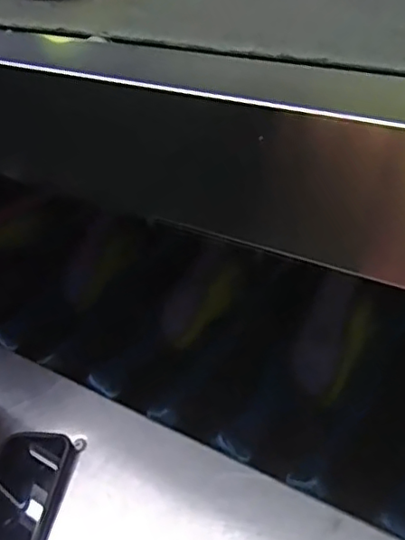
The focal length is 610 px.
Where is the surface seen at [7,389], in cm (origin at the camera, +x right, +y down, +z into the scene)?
(-23.3, 14.4, 74.7)

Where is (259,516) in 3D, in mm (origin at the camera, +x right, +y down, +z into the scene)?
(54, 230, 570)

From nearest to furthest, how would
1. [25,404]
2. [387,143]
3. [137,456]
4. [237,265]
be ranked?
[387,143] → [137,456] → [25,404] → [237,265]

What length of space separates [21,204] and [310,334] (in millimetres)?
544

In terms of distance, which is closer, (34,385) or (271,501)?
(271,501)

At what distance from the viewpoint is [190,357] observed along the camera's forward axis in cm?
79.1

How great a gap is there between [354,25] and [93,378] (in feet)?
1.828

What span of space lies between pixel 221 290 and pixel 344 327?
173 mm

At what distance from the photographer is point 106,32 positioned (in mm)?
388

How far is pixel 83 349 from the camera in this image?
2.733ft

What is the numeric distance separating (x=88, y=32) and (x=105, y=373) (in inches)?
19.81

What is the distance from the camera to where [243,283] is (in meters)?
0.822

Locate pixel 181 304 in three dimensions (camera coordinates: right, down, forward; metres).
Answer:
(-0.028, 0.047, 0.826)

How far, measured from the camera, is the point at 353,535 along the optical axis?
1.784ft

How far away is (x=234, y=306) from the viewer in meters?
0.809

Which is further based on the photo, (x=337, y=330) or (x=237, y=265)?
(x=237, y=265)

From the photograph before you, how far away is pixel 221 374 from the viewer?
0.763 meters

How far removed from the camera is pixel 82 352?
829 millimetres

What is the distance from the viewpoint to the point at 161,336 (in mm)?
813

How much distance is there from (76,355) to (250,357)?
0.778ft

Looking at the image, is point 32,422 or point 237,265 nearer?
point 32,422

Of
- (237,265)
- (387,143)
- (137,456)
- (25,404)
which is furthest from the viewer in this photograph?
(237,265)

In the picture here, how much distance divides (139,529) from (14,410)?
22.6 cm
